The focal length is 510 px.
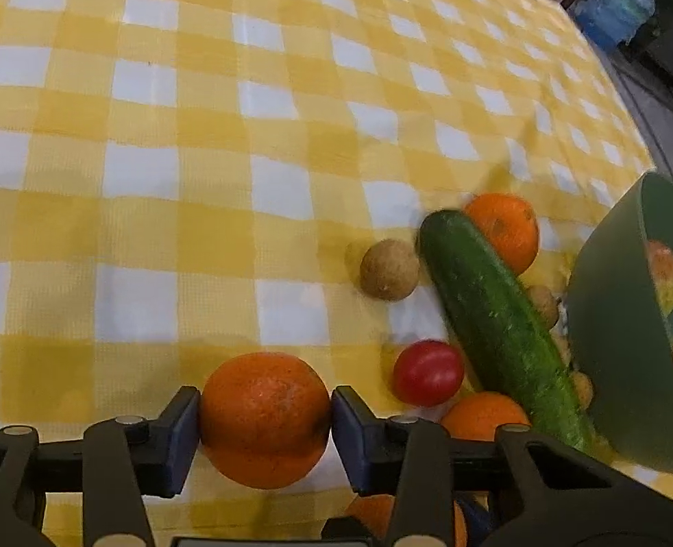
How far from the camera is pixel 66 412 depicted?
0.149 meters

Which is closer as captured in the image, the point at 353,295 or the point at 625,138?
the point at 353,295

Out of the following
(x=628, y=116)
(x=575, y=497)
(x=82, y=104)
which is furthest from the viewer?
(x=628, y=116)

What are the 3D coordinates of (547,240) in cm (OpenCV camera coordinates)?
(14.2, -2.2, 32.3)

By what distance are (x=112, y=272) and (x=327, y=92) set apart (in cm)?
16.2

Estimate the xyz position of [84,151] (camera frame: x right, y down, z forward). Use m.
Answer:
(-0.103, -0.051, 0.189)

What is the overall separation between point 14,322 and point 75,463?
0.090 meters

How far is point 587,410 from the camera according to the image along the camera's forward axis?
0.884ft

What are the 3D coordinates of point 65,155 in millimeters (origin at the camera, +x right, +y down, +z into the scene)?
(-109, -49, 184)

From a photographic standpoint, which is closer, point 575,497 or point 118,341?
point 575,497

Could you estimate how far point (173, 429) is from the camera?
0.366 ft

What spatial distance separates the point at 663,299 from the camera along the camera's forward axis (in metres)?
0.288

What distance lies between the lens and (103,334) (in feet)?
0.544

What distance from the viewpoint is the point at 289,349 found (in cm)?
20.0

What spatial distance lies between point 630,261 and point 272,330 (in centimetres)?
18.3

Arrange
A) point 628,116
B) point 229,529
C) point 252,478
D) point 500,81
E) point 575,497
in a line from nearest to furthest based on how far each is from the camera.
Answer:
point 575,497 → point 252,478 → point 229,529 → point 500,81 → point 628,116

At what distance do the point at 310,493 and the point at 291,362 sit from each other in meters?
0.069

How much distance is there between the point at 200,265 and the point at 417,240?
0.114 meters

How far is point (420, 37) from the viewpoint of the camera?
358 millimetres

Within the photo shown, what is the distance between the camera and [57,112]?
0.622 ft

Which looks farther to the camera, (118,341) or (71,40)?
(71,40)

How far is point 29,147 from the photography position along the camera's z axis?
0.177 meters

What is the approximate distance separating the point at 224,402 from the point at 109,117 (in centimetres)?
14.3
